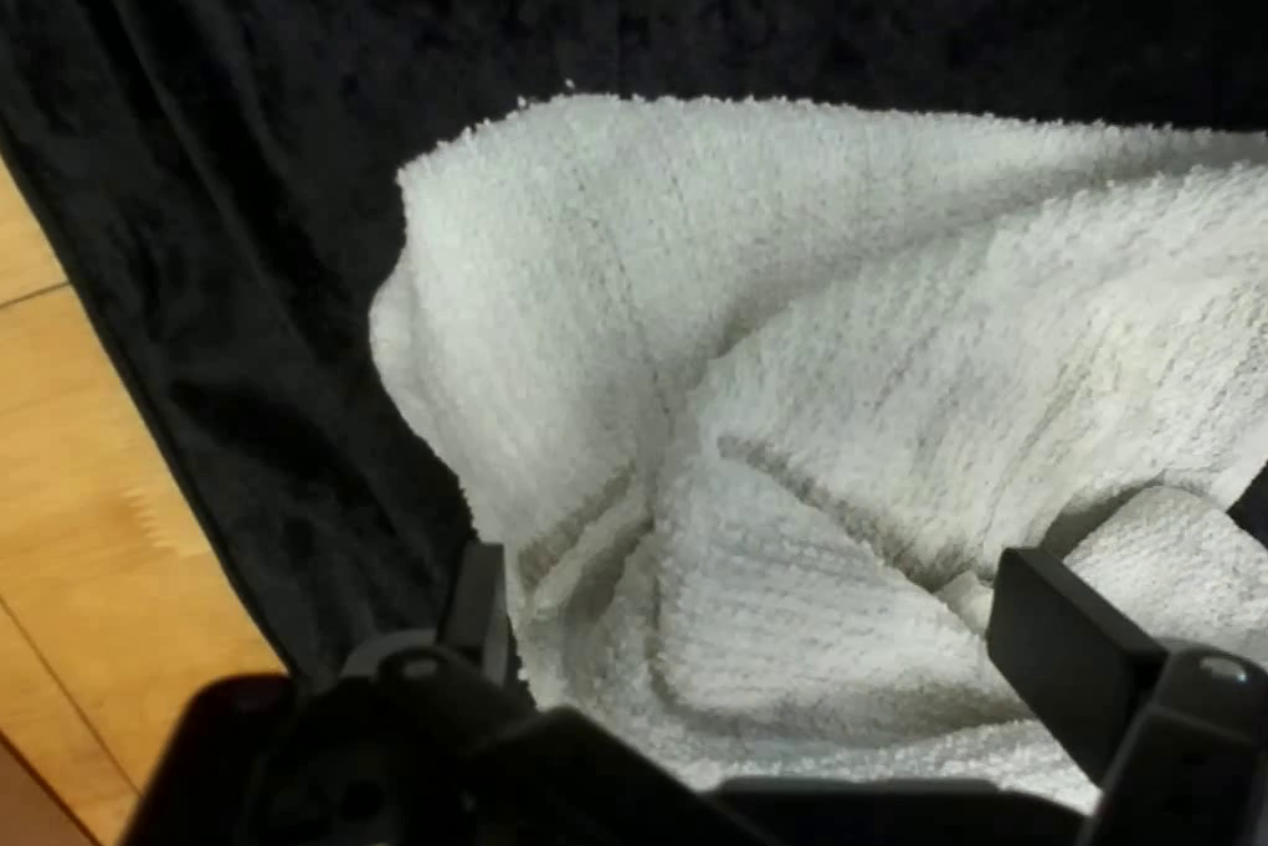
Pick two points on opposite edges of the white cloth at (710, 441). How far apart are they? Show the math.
Physical size ≈ 19.5 cm
Edges: (410, 424), (1255, 473)
Size in pixels = √((1255 − 410)² + (473 − 424)²) = 846 px
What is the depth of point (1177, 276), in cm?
18.5
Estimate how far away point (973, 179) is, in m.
0.18
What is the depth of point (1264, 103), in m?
0.18
